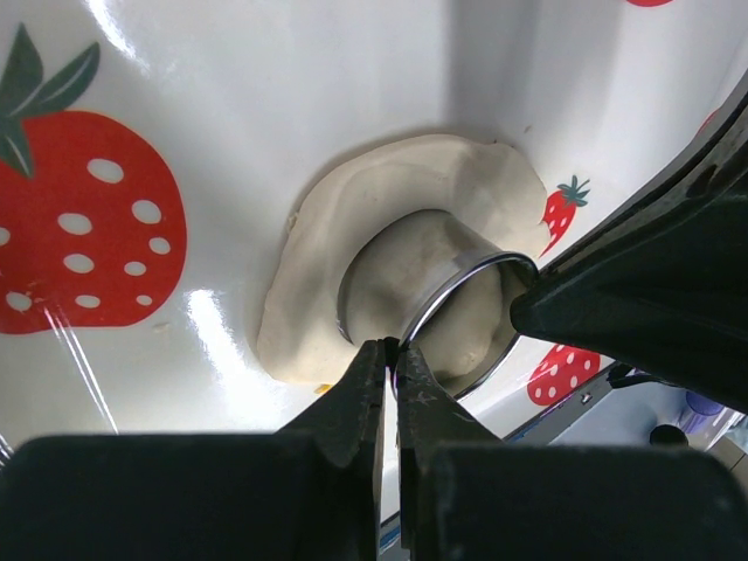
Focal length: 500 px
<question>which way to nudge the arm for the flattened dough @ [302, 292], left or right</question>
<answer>Should be left.</answer>
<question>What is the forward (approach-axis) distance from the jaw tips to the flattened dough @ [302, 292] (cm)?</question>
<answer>Roughly 0.8 centimeters ahead of the tips.</answer>
